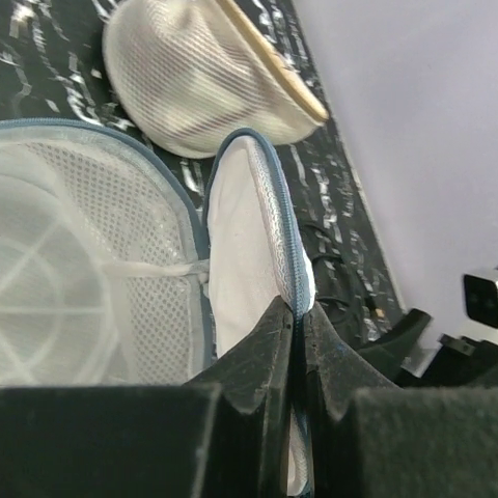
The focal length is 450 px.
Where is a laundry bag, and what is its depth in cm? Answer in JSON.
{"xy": [203, 80], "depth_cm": 37.1}
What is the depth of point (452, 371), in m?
0.349
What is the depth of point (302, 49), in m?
0.699
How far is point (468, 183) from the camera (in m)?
0.687
